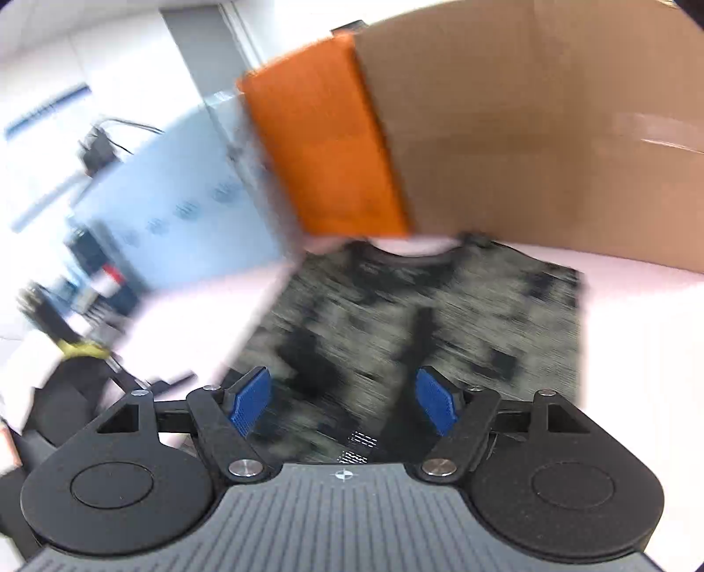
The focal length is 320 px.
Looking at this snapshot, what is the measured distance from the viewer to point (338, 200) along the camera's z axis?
455mm

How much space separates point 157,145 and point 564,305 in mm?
563

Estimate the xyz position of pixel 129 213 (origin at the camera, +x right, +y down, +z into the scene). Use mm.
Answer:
(-389, -145, 501)

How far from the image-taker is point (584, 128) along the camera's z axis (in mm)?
198

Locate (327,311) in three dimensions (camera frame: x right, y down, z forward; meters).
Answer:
(-0.016, 0.023, 0.390)

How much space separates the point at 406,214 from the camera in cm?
41.3

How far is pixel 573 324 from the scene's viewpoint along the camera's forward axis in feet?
0.802

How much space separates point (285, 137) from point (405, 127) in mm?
183

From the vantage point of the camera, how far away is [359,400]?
0.281 m

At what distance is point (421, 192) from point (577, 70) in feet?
0.776

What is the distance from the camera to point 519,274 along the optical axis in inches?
12.42

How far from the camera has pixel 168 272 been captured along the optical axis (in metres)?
0.587

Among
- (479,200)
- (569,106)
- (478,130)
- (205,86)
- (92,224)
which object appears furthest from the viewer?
(205,86)

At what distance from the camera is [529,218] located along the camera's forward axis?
302 millimetres

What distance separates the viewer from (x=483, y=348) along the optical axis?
0.272 m

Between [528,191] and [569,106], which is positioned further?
[528,191]

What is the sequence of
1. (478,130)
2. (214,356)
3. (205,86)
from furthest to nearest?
1. (205,86)
2. (214,356)
3. (478,130)

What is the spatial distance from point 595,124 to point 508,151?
97 mm

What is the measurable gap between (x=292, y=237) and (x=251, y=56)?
3.961 m

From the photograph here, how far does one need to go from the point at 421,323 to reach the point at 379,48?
0.959 ft

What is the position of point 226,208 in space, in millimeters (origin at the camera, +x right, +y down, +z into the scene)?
(-172, -125, 461)

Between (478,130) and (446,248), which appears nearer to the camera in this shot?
(478,130)

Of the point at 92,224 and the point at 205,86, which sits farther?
the point at 205,86
